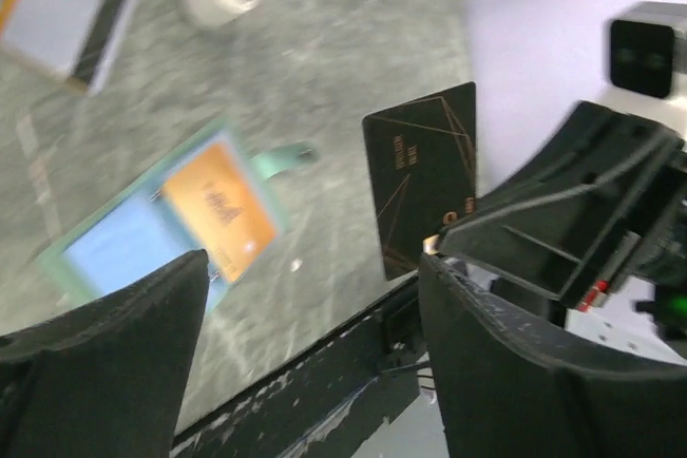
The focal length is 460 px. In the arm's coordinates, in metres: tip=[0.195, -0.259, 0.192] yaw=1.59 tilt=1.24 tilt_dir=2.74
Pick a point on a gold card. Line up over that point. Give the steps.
Gold card: at (212, 198)
Where the gripper would land: (82, 264)
Offset right in the picture ~ 0.072 m
Offset up in the picture ~ 0.046 m
Picture right, in the arm's axes = (cos(yaw), sin(yaw)) = (cos(1.59), sin(1.59)) = (-0.019, 1.000)
Picture up, in the arm's axes = (-sin(yaw), cos(yaw)) = (-1.000, -0.019)
Move = offset right * picture right + offset up * picture up = 0.072 * (-0.019, 1.000) + 0.046 * (-1.000, -0.019) = (-0.047, 0.071) m
New position = tip + move = (0.195, -0.259) + (-0.047, 0.071) = (0.148, -0.188) m
Distance to move = sqrt((-0.047)**2 + 0.071**2) = 0.085 m
Lined up to begin with (within 0.02 m)? 0.085 >= 0.02, so no
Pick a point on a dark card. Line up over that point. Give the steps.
Dark card: at (417, 133)
Where the gripper would land: (82, 264)
Offset right in the picture ~ 0.051 m
Offset up in the picture ~ 0.054 m
Picture right, in the arm's axes = (cos(yaw), sin(yaw)) = (cos(1.59), sin(1.59)) = (-0.019, 1.000)
Picture up, in the arm's axes = (-sin(yaw), cos(yaw)) = (-1.000, -0.019)
Move = offset right * picture right + offset up * picture up = 0.051 * (-0.019, 1.000) + 0.054 * (-1.000, -0.019) = (-0.055, 0.050) m
New position = tip + move = (0.195, -0.259) + (-0.055, 0.050) = (0.140, -0.209) m
Distance to move = sqrt((-0.055)**2 + 0.050**2) = 0.074 m
Lined up to begin with (within 0.02 m)? 0.074 >= 0.02, so no
